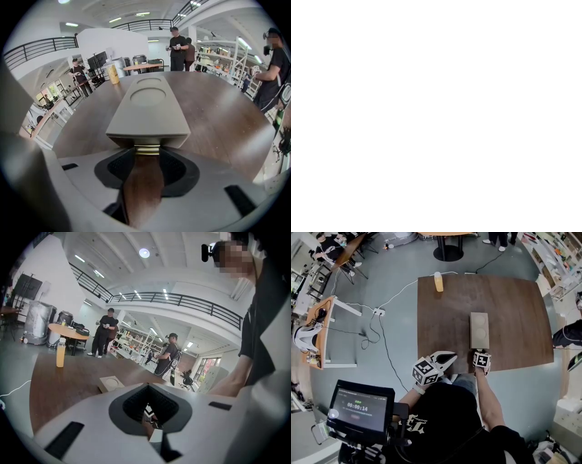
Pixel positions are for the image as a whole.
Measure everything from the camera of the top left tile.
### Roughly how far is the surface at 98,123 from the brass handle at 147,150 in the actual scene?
0.191 m

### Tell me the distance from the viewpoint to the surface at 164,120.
0.095 m

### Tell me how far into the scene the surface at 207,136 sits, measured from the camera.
0.130 m

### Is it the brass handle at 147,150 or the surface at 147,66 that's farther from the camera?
the surface at 147,66

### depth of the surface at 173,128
0.085 m

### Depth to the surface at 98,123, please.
0.200 m

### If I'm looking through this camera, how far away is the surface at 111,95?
0.334 m

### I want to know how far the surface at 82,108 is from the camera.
0.283 m

